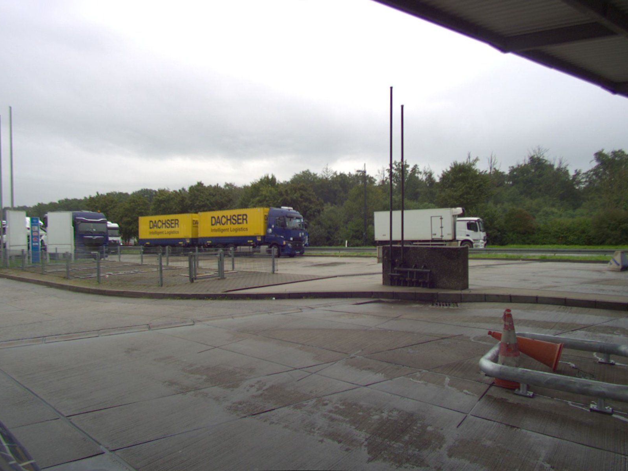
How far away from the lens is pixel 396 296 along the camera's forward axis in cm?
944

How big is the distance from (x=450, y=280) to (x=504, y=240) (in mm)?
35856

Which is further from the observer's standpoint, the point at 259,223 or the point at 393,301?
the point at 259,223

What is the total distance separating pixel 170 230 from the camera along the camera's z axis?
37509mm

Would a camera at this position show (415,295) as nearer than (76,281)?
Yes

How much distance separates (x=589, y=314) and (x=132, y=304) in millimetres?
9628

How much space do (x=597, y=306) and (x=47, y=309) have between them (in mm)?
11710

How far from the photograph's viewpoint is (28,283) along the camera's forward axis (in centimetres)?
1439

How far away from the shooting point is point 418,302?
926 cm

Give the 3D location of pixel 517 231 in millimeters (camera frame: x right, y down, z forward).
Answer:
(21070, -387, 41160)

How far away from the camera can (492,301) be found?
8.67 meters

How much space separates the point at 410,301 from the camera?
930cm

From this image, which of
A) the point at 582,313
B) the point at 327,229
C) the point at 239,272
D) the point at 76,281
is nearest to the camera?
the point at 582,313

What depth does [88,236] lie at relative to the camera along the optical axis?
1139 inches

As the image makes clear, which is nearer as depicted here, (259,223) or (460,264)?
(460,264)

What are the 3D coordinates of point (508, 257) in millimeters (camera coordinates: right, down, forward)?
(11912, 1304, 24304)

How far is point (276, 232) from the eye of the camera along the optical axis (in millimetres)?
30873

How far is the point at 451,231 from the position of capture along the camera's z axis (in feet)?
117

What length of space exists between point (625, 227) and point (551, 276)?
27544 millimetres

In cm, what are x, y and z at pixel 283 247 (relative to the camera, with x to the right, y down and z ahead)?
(-244, 89, 3070)

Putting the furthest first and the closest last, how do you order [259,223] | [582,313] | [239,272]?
[259,223]
[239,272]
[582,313]

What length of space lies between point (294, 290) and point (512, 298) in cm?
504

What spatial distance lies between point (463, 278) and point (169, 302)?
7217mm
